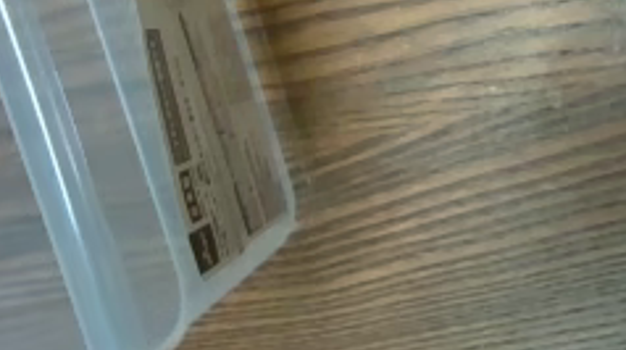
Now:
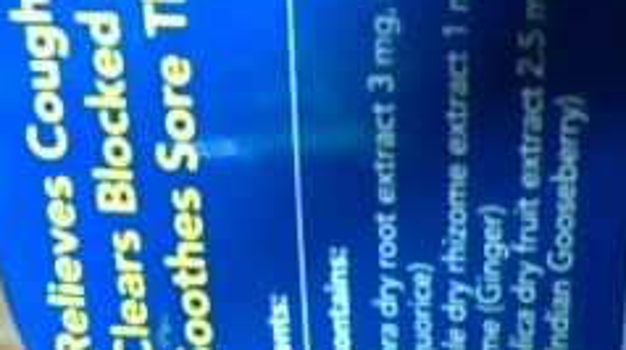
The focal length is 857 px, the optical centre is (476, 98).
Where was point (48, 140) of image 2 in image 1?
moved
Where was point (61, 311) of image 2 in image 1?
moved
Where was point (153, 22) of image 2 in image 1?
out of view
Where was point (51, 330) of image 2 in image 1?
moved
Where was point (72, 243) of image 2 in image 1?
moved
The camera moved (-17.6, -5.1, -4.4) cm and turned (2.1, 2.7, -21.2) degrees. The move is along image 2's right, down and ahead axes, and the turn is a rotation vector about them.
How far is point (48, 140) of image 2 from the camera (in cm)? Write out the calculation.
In image 1: it moved, so can't triangulate
Estimated depth ≈ 6.0 cm
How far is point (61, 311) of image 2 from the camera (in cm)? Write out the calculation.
In image 1: it moved, so can't triangulate
Estimated depth ≈ 6.5 cm
